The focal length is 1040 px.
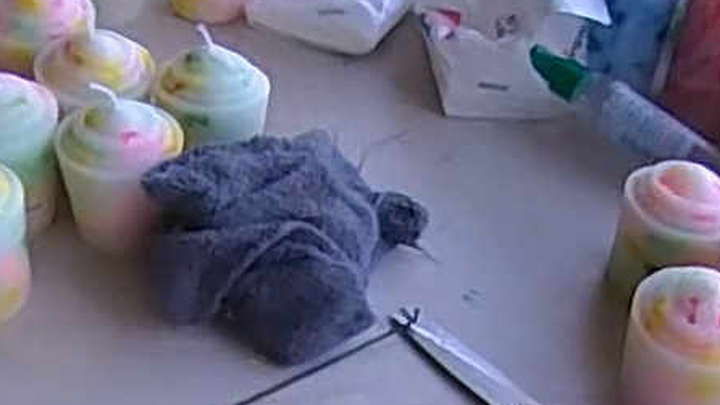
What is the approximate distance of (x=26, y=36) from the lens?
54.9 centimetres

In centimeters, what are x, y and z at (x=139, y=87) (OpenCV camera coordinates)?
(-11.0, -5.7, 52.4)

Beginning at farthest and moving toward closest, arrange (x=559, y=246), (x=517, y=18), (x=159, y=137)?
1. (x=517, y=18)
2. (x=559, y=246)
3. (x=159, y=137)

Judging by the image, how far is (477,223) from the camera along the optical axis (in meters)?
0.557

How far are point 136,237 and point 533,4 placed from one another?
26.9cm

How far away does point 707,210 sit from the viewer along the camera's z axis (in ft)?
1.590

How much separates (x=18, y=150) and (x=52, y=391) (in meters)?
0.110

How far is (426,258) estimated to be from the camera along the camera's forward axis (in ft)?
1.735

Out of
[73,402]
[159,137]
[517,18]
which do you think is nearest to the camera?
[73,402]

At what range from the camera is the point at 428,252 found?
1.745ft

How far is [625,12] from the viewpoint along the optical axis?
0.609 metres

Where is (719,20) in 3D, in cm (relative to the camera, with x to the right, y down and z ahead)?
(20.3, -10.2, 58.6)

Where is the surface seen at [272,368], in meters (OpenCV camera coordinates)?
(-0.040, 0.075, 0.464)

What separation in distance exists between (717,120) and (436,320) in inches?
9.41

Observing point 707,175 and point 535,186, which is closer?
point 707,175

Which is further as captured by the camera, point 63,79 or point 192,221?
point 63,79

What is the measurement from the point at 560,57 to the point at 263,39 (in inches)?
7.40

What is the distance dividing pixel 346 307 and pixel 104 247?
0.125m

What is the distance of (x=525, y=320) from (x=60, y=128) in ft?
0.787

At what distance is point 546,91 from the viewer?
2.001ft

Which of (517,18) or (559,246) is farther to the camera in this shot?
(517,18)

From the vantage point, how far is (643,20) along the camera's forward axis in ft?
2.000

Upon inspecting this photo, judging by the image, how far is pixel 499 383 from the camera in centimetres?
47.0
